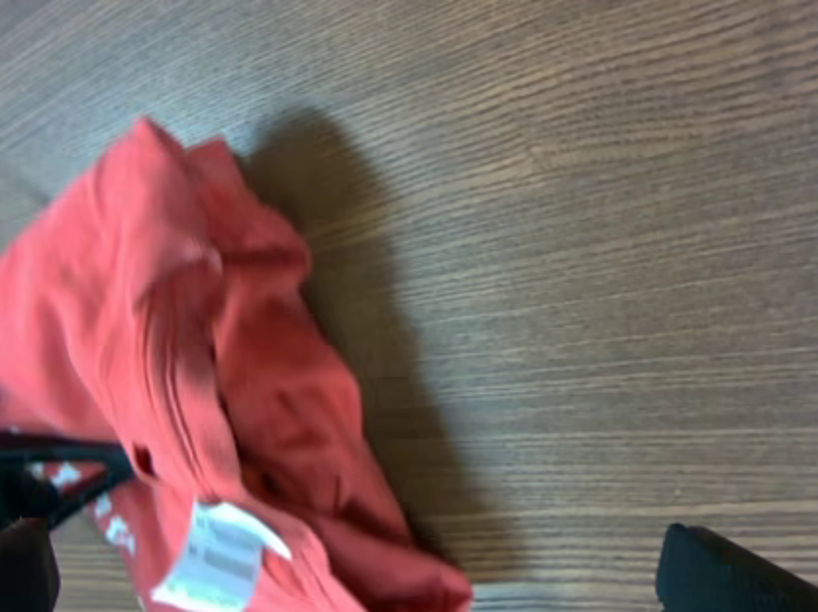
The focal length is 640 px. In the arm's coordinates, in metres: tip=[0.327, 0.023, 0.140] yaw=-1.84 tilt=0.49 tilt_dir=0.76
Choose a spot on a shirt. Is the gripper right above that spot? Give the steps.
Shirt: at (203, 420)
Going straight down, the gripper lands at: (547, 346)
Error right in the image: about -0.107 m
Error up in the image: about -0.024 m
Image right, in the arm's axes = (cos(yaw), sin(yaw)) = (cos(-1.84), sin(-1.84)) = (-0.266, -0.964)
Image up, in the arm's axes = (-sin(yaw), cos(yaw)) = (0.964, -0.266)
Move = error right * image right + error up * image up = -0.107 * (-0.266, -0.964) + (-0.024) * (0.964, -0.266) = (0.005, 0.110) m
Goal = tip + move = (0.327, 0.023) + (0.005, 0.110) = (0.332, 0.133) m
Distance to move = sqrt(0.005^2 + 0.110^2) = 0.110 m
Lined up (within 0.02 m)? 0.110 >= 0.02, so no
